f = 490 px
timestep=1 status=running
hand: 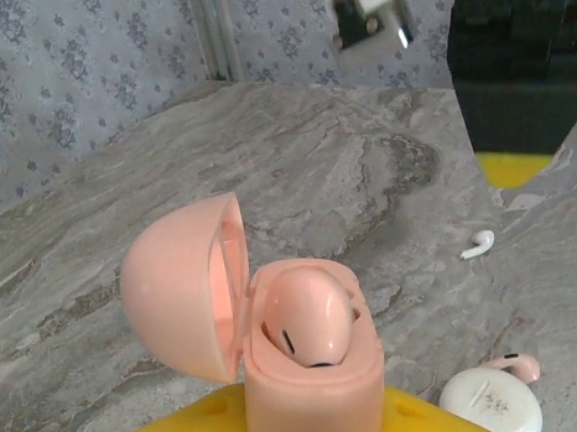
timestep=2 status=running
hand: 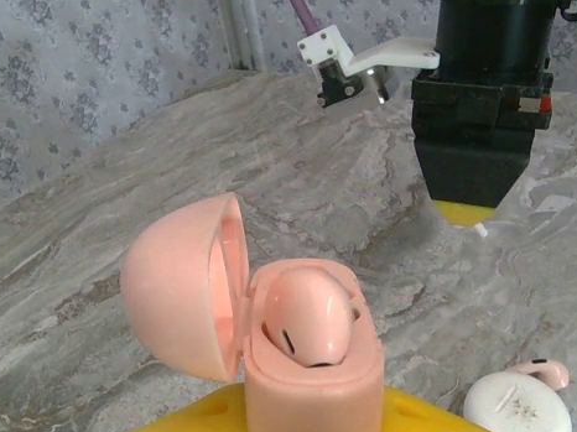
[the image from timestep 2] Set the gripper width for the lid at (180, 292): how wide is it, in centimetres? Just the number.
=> 2.1
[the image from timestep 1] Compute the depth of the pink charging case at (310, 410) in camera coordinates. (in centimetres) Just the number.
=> 6.1
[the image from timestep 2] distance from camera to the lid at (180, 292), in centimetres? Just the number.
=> 6.7
